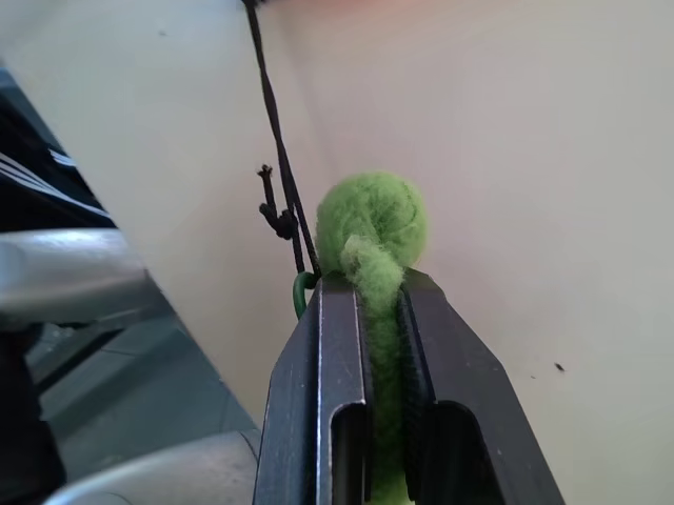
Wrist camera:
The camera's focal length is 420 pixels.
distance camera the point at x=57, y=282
0.390 m from the camera.

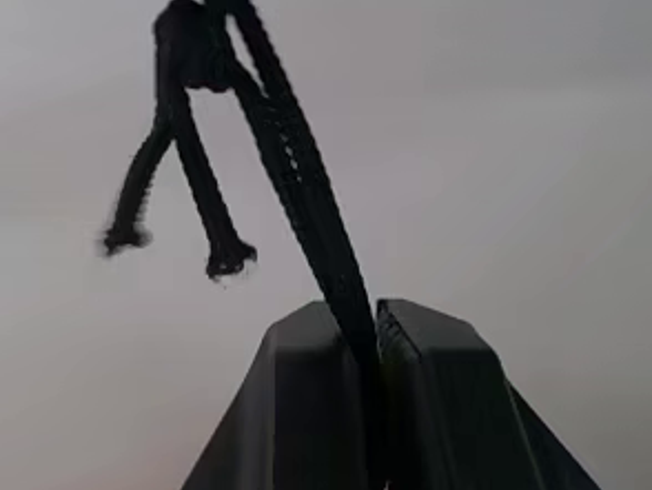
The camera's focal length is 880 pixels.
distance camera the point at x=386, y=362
0.086 m from the camera.

